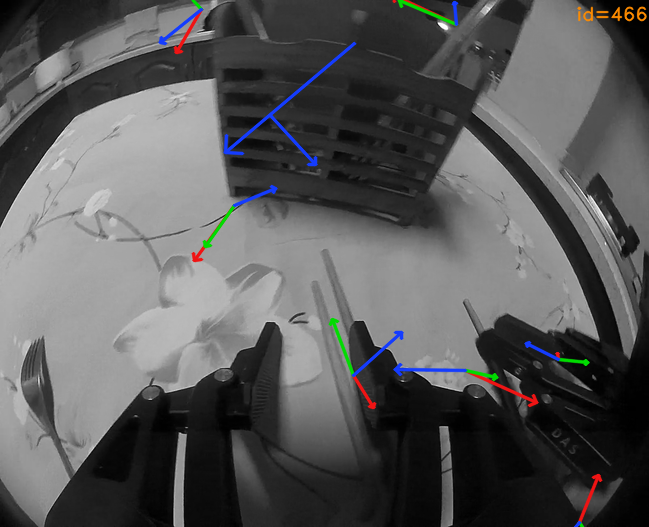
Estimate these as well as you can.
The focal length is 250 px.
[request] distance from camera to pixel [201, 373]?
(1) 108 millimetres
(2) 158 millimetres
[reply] 1
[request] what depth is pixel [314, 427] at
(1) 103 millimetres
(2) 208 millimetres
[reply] 1
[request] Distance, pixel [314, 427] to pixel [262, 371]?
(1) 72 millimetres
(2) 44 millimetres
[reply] 2
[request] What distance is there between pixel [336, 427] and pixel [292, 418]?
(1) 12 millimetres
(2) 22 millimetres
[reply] 2
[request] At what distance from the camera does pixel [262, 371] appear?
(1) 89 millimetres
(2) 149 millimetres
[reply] 1
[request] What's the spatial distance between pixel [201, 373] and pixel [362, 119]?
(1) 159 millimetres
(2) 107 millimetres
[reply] 1
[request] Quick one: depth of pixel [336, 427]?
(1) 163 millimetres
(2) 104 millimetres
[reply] 2
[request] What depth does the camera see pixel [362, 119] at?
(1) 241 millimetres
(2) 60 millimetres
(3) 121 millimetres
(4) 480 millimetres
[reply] 3
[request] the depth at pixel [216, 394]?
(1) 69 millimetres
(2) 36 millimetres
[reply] 1
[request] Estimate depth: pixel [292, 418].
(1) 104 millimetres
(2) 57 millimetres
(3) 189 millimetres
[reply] 1
